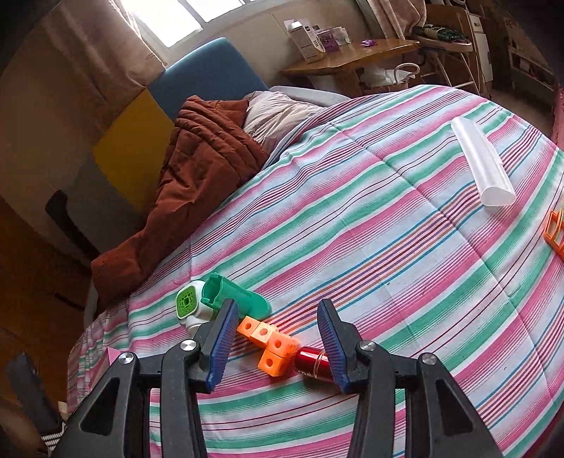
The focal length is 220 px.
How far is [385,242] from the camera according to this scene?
0.20 metres

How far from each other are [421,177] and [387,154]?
0.208ft

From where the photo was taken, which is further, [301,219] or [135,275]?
[135,275]

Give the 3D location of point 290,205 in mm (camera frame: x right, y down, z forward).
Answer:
(19, -55, 292)

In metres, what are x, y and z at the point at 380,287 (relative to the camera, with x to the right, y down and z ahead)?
(0.094, 0.038, 0.180)

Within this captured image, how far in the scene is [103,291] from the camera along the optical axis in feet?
1.17

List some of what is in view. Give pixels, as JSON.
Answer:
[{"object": "white tube", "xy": [483, 167]}, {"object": "wooden desk", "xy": [352, 58]}]

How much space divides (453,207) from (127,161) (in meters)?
1.00

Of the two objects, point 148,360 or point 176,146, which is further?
point 176,146

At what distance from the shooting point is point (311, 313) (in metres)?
0.20

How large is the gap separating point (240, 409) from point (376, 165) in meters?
0.33

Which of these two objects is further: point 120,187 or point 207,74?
point 120,187

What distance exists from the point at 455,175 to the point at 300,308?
241 mm

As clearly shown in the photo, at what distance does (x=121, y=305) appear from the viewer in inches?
15.87

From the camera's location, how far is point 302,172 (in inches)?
12.15

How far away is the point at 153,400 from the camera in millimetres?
214

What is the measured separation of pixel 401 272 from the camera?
0.17 m

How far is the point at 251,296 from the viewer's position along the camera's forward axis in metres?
0.23
